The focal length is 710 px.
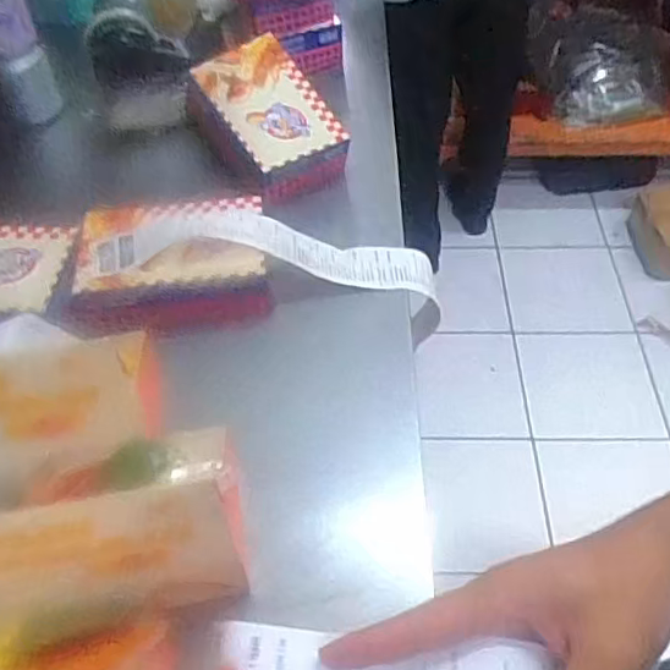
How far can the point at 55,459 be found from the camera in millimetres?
494

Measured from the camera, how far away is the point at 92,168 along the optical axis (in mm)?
843

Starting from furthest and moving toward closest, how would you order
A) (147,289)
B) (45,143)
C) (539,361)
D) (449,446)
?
(539,361) → (449,446) → (45,143) → (147,289)

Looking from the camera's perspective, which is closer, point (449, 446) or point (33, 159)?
point (33, 159)

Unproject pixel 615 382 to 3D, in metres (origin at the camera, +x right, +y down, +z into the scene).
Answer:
(0.634, 0.106, 1.597)

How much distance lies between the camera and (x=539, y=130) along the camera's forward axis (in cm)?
181.8

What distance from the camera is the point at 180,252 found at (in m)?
0.609

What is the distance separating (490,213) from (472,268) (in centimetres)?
16.8

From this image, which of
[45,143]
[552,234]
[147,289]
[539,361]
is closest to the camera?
[147,289]

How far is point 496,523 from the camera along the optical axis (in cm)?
149.4

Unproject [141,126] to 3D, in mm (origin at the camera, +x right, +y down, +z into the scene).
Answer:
(-217, -234, 793)

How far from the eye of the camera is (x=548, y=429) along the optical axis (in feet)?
4.961

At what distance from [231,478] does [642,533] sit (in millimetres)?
281

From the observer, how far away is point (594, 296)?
176.5 cm

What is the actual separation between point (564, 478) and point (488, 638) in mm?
1289

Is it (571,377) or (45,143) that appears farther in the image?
(571,377)

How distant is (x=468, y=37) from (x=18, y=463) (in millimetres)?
1352

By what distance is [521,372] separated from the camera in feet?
5.398

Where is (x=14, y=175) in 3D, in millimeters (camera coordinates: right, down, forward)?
(-384, -191, 846)

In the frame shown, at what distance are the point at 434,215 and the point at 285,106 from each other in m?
1.103

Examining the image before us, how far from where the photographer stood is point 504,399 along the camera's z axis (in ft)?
5.160

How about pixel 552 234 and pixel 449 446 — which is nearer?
pixel 449 446

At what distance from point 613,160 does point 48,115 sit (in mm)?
1503
